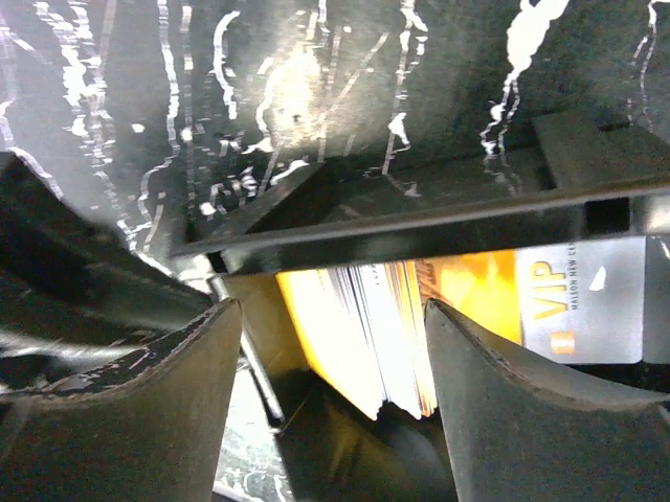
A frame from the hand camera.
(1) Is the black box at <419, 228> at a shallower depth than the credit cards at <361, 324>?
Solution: yes
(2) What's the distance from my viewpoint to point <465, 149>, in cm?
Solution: 15.1 centimetres
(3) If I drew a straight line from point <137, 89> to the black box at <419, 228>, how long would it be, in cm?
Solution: 15.6 centimetres
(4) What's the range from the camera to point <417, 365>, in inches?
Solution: 7.0 inches
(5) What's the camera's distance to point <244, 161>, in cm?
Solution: 18.3 centimetres
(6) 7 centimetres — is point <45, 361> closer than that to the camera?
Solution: no
